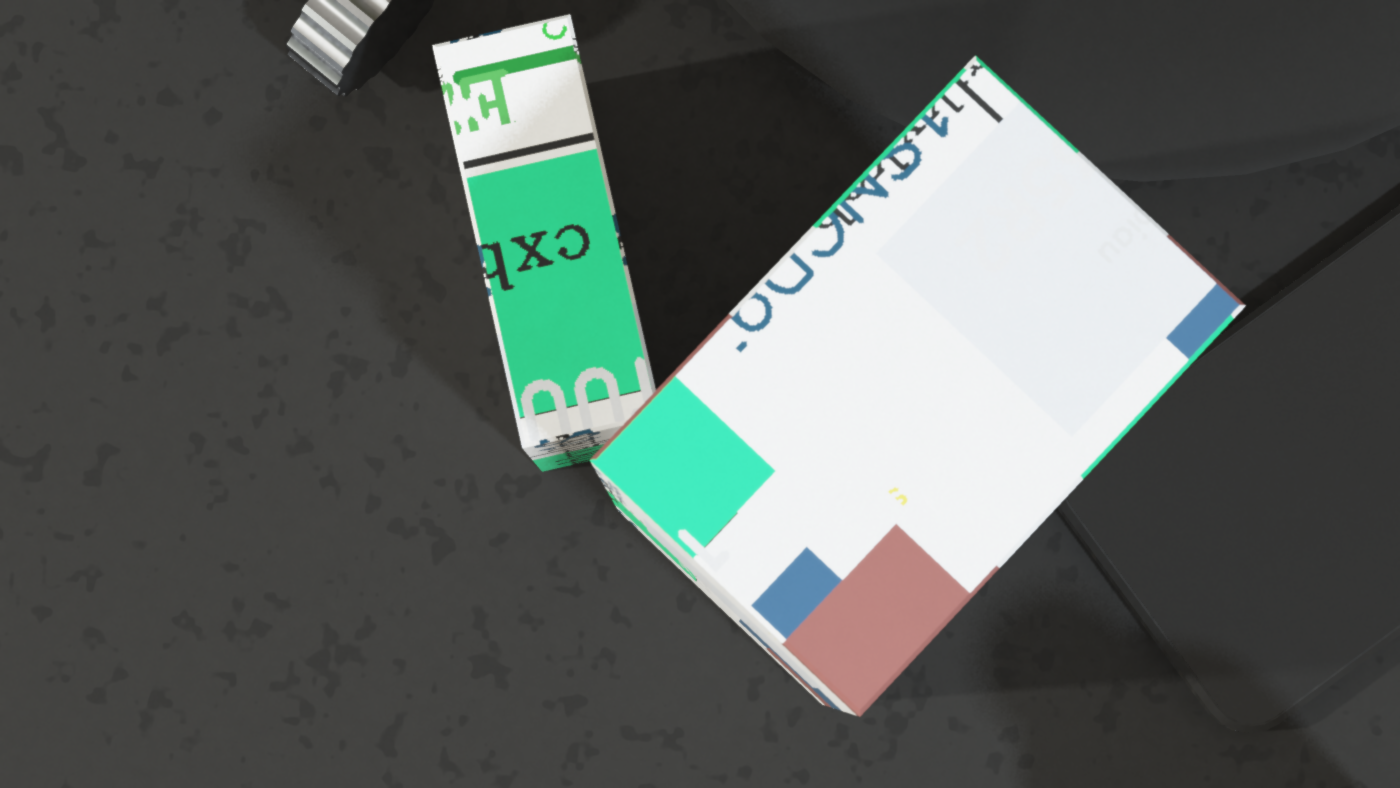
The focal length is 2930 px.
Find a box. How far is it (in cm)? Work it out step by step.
Pixel: (912, 390)
Endpoints: (777, 264), (1046, 516)
Size in pixels = √((1046 − 777)² + (516 − 264)²) = 369 px
Physical size ≈ 6.2 cm
Distance = focal length × physical size ÷ size in pixels = 2930 × 6.2 ÷ 369 = 49.2 cm
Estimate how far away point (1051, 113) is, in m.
0.644
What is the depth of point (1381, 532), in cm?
64.3
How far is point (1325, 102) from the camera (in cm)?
64.4
